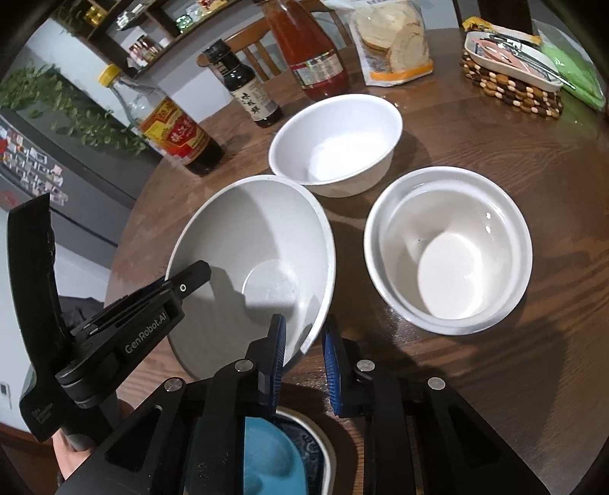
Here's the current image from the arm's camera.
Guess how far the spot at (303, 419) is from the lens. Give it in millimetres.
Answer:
~118 millimetres
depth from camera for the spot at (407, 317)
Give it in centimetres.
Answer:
~8.4 centimetres
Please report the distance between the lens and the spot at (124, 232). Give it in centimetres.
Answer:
~45.0 centimetres
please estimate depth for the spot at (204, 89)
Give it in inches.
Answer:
~37.6 inches
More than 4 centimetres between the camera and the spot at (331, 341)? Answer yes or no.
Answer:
yes
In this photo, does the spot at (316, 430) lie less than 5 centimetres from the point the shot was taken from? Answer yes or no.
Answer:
no
